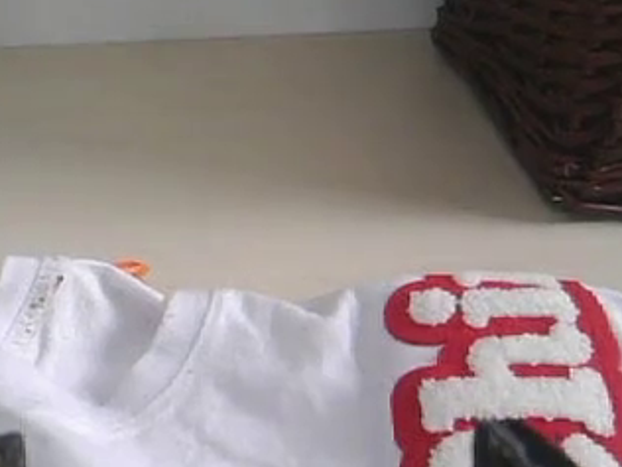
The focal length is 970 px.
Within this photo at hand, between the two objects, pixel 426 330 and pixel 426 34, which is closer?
pixel 426 330

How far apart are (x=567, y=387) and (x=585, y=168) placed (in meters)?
0.186

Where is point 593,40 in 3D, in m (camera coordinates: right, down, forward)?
(0.138, -0.095, 0.492)

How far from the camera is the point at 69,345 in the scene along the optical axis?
0.414 metres

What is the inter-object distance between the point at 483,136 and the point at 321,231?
0.486 feet

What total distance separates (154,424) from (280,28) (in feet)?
1.319

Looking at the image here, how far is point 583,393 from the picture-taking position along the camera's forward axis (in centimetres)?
36.9

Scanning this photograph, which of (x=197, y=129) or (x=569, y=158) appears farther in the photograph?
(x=197, y=129)

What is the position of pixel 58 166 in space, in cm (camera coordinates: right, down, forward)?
(-14.9, -3.9, 56.1)

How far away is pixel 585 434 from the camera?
357mm

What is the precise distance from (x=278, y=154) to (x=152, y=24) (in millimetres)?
179

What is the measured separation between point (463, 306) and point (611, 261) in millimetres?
145

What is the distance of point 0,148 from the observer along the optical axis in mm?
574

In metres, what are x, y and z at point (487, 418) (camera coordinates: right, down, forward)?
(0.064, 0.068, 0.360)

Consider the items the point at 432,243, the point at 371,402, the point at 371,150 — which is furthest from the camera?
the point at 371,150

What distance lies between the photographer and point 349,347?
0.402 meters

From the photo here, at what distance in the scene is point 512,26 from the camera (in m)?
0.579

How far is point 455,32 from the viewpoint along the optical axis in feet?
2.193

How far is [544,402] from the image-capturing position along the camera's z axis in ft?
1.199

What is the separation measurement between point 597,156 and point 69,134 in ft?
1.008

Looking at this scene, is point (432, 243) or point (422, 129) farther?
point (422, 129)

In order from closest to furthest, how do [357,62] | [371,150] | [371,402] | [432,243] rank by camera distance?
[371,402] < [432,243] < [371,150] < [357,62]

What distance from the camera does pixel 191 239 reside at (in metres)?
0.511
